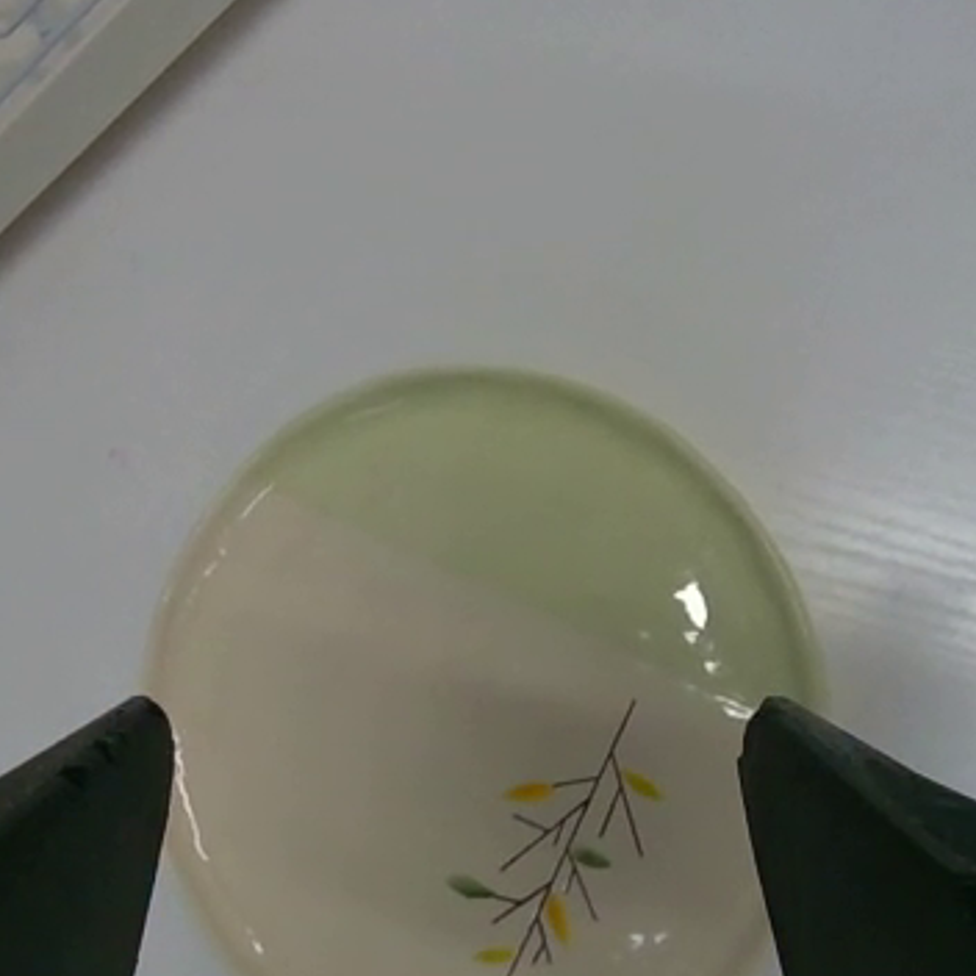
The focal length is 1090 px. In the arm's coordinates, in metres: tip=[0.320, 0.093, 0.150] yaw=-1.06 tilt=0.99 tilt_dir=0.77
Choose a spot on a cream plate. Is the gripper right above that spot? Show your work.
Cream plate: pixel (475, 633)
Spot straight below the gripper: (678, 695)
Error right in the picture: about -0.059 m
Error up in the picture: about 0.018 m
Picture right, in the arm's axes = (cos(yaw), sin(yaw)) = (cos(-1.06), sin(-1.06)) = (0.489, -0.872)
Picture up, in the arm's axes = (-sin(yaw), cos(yaw)) = (0.872, 0.489)
Move = error right * picture right + error up * picture up = -0.059 * (0.489, -0.872) + 0.018 * (0.872, 0.489) = (-0.013, 0.060) m
Target = tip + move = (0.320, 0.093) + (-0.013, 0.060) = (0.307, 0.153) m
Distance to move = sqrt((-0.013)^2 + 0.060^2) = 0.061 m
Lined up (within 0.02 m)? 0.061 >= 0.02, so no
